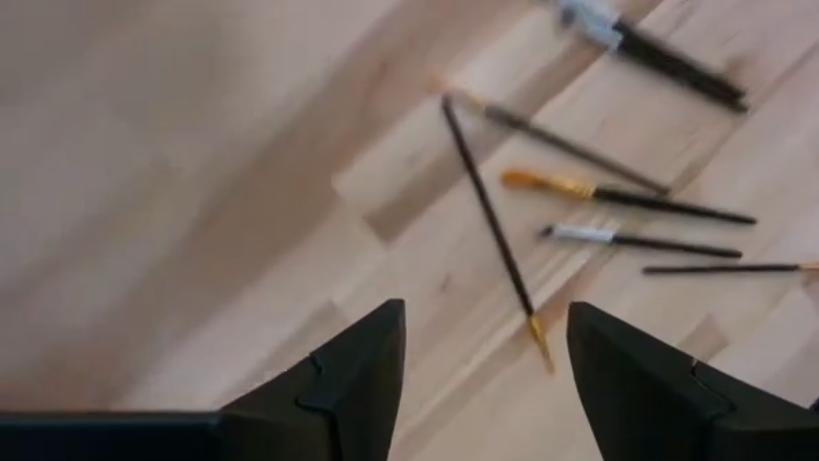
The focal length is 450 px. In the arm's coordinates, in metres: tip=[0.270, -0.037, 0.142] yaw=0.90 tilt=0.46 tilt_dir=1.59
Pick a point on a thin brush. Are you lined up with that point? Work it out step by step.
Thin brush: at (461, 142)
Where the gripper would land: (374, 270)
Gap right in the picture ≈ 0.045 m
Gap up in the picture ≈ 0.067 m
Picture right, in the arm's axes = (cos(yaw), sin(yaw)) = (cos(0.90), sin(0.90)) = (0.622, 0.783)
Picture up, in the arm's axes = (-sin(yaw), cos(yaw)) = (-0.783, 0.622)
Move = gap right * picture right + gap up * picture up = 0.045 * (0.622, 0.783) + 0.067 * (-0.783, 0.622) = (-0.024, 0.077) m
Goal = tip + move = (0.270, -0.037) + (-0.024, 0.077) = (0.246, 0.040) m
Distance to move = sqrt((-0.024)^2 + 0.077^2) = 0.081 m
Lined up (within 0.02 m)? 0.081 >= 0.02, so no
